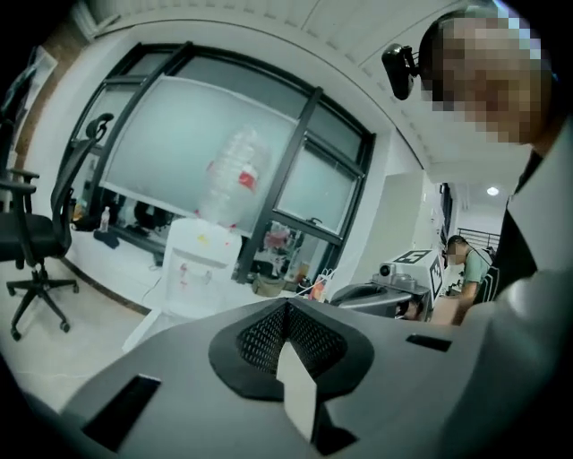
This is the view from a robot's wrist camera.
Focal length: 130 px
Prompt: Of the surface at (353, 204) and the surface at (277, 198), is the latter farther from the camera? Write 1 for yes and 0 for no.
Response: 0

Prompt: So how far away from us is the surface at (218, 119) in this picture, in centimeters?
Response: 93.2 cm

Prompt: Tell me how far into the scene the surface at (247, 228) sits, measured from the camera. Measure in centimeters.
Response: 116.4 cm

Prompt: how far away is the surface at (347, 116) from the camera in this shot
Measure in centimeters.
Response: 133.2 cm

